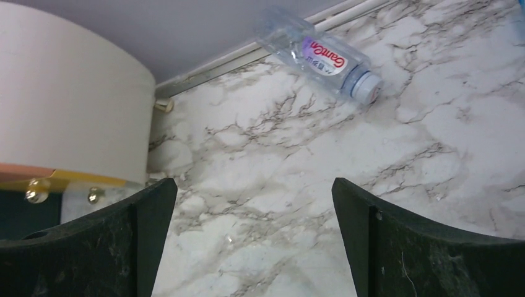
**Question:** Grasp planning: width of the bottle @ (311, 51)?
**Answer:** 5.0 cm

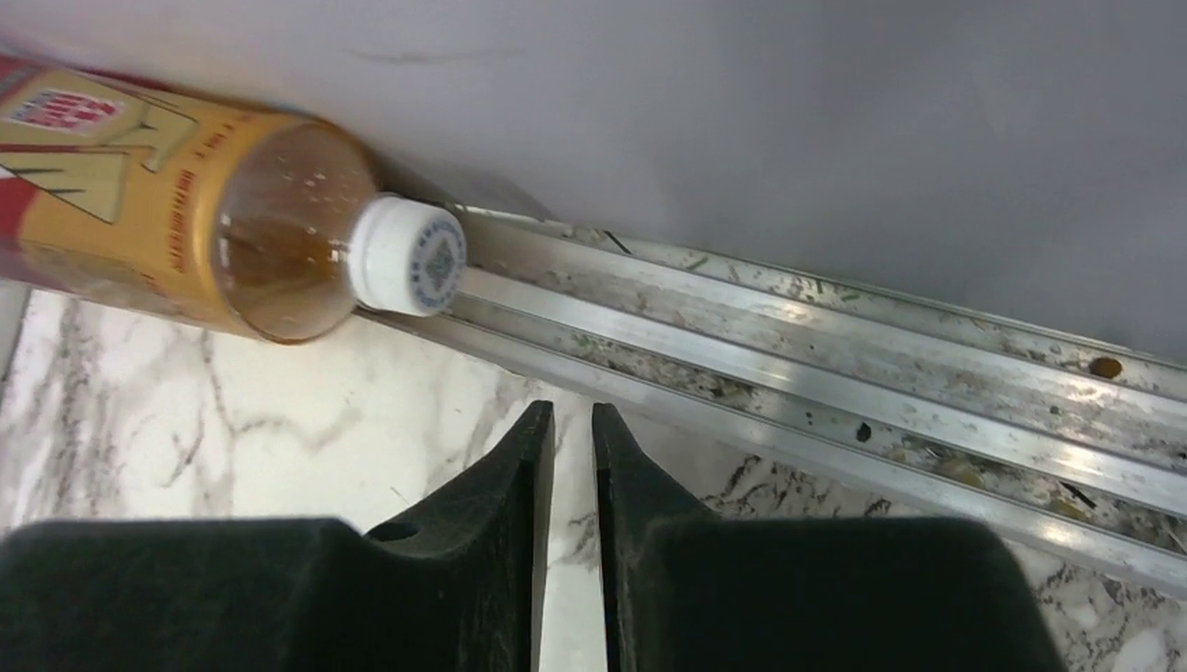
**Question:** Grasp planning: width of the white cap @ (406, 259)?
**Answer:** 3.0 cm

